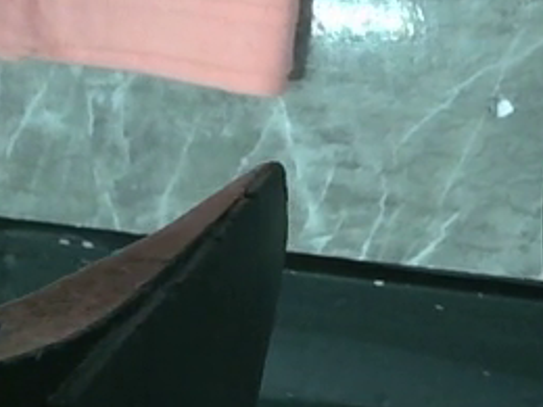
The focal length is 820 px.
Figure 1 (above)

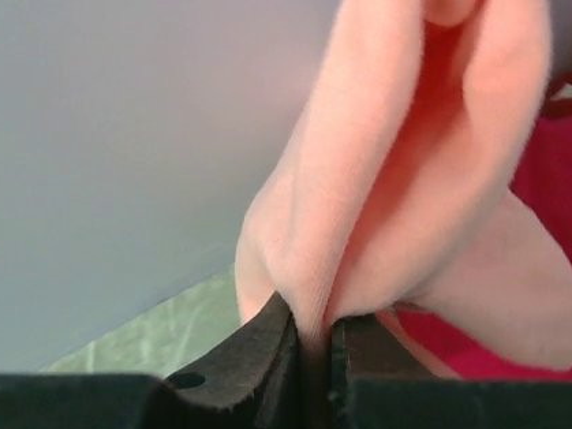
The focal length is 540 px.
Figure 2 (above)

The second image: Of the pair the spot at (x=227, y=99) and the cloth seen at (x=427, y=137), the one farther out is the spot at (x=227, y=99).
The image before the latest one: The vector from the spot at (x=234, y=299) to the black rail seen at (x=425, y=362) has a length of 252 millimetres.
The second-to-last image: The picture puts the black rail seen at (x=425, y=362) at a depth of 357 millimetres.
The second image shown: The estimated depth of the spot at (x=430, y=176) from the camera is 104 millimetres.
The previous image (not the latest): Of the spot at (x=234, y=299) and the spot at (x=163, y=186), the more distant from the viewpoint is the spot at (x=163, y=186).
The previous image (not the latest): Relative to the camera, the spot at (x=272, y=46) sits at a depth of 301 millimetres.
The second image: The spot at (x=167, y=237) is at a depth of 375 millimetres.
